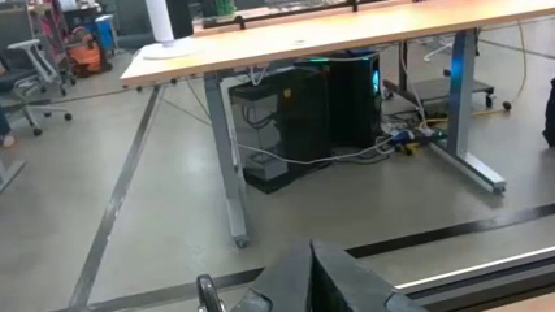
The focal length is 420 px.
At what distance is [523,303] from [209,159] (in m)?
2.464

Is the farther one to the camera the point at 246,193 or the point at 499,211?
the point at 246,193

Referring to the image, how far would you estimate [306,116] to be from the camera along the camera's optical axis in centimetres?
220.1

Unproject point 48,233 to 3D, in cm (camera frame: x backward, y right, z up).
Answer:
(-211.3, -117.6, -39.7)

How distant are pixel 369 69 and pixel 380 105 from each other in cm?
28.0

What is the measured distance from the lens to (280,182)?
221.5 centimetres

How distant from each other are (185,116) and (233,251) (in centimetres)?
192.8

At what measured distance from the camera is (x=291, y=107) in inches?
84.34

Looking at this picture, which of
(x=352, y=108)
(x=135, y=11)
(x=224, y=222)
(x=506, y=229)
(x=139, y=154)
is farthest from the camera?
(x=135, y=11)

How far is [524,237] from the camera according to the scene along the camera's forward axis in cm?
163.7

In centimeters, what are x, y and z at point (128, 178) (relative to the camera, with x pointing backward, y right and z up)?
(-256.4, -91.8, -14.1)

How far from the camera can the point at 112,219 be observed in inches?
84.71

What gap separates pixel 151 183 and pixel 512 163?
196.0cm

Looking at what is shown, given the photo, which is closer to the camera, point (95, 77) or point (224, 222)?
point (224, 222)

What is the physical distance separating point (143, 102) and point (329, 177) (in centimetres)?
242.0

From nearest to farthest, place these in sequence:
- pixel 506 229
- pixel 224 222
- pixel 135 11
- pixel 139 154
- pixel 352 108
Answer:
1. pixel 506 229
2. pixel 224 222
3. pixel 352 108
4. pixel 139 154
5. pixel 135 11

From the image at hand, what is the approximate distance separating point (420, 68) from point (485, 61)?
702 millimetres

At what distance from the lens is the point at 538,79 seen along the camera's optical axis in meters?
3.115

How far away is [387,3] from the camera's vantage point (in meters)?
2.239

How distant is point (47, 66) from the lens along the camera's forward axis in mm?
3654

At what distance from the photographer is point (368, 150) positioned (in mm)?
2438

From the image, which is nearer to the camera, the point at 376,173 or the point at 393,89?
the point at 376,173

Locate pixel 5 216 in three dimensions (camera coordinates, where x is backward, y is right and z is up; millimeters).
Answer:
(-2338, -1547, -343)
